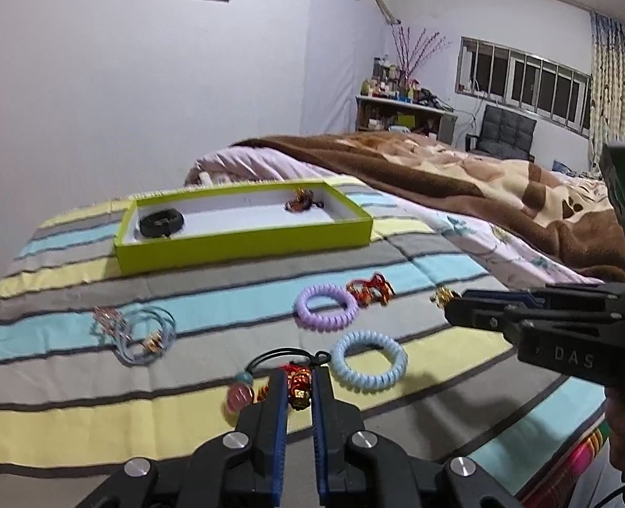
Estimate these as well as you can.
When you look at this picture and think about how far things are from the camera, which would you say is nearer, the surface at <459, 424> or the surface at <401, 99>? The surface at <459, 424>
which is nearer, the surface at <295, 237> or the surface at <374, 59> The surface at <295, 237>
Can you estimate how far the surface at <295, 237> is from the surface at <401, 99>? (in feet) Roughly is fine. 8 feet
What's the depth to the surface at <290, 79>? (in feet) Roughly is fine. 6 feet
Need depth of the surface at <463, 236> from the camera. (in feet) Roughly is fine. 2 feet
Report the point-to-point distance between the surface at <459, 424> and the surface at <290, 79>. (in feet) Roughly is fine. 6 feet
If I'm looking through this camera, how far away is the surface at <470, 115>? (in feet) Roughly is fine. 7 feet
